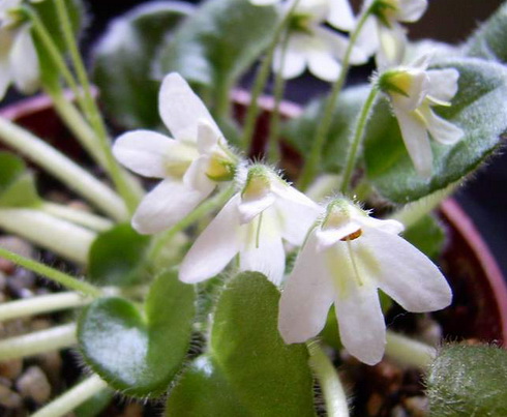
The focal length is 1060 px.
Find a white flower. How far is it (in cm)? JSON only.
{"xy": [357, 279], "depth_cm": 9.7}
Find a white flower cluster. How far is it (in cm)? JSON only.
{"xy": [272, 222], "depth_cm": 10.6}
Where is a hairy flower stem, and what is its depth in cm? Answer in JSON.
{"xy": [329, 113], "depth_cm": 13.0}
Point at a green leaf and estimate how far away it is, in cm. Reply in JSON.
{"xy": [140, 337], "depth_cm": 11.1}
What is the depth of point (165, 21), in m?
0.158
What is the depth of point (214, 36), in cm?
14.5
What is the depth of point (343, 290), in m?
0.098
